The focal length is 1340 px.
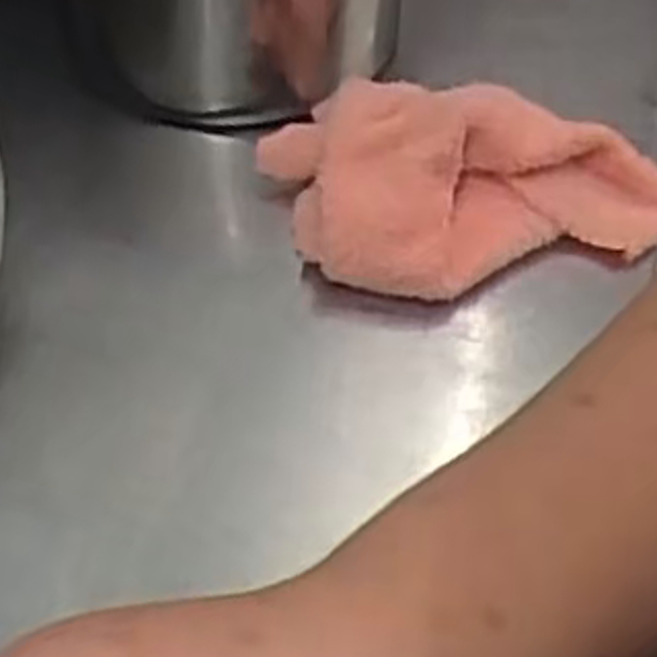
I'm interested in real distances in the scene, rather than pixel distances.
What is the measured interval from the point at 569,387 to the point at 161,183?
335mm

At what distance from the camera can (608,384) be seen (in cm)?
30.9

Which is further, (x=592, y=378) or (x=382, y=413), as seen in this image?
(x=382, y=413)

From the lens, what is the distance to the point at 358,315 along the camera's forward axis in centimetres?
55.8

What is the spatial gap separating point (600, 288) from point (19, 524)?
0.258 m

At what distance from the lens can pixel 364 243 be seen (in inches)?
21.86

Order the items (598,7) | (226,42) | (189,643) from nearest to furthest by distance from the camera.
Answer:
(189,643)
(226,42)
(598,7)

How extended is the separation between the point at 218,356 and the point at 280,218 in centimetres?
8.1

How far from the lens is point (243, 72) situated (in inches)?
24.90

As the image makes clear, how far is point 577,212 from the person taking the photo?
580mm

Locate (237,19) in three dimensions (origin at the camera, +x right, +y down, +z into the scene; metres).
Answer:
(-0.041, -0.140, 0.608)

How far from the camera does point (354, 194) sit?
55.9 cm

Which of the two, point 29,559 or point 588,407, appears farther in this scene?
point 29,559

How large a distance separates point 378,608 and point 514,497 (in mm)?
42

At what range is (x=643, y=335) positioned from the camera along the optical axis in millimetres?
320

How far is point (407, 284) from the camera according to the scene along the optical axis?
21.77 inches

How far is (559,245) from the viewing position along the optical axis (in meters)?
0.579

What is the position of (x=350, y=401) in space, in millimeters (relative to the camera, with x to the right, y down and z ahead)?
(9, 29, 536)

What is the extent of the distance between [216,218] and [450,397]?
143mm

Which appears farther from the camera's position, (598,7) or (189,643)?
(598,7)

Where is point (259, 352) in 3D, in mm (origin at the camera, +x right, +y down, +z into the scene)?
(-28, 10, 555)

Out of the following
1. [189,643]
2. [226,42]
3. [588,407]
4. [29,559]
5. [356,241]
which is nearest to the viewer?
[189,643]

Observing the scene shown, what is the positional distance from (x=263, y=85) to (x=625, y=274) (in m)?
0.203
